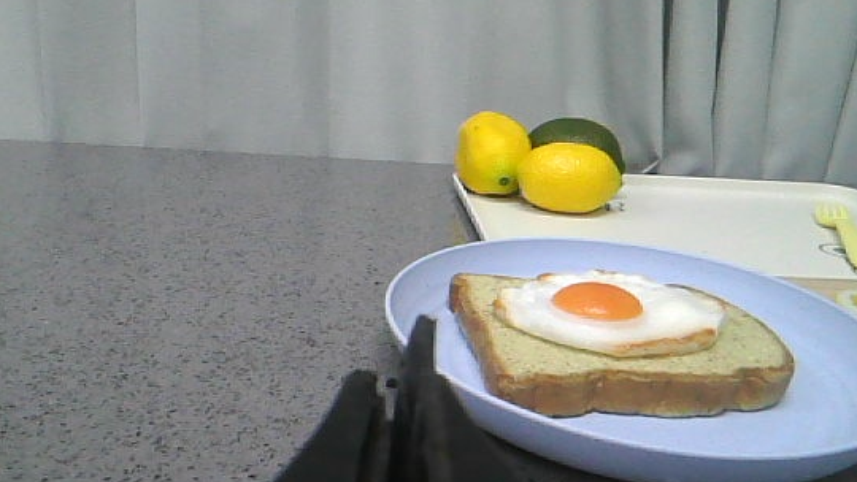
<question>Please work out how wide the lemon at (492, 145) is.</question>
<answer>56 millimetres</answer>
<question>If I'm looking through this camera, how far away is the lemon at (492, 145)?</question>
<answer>635 millimetres</answer>
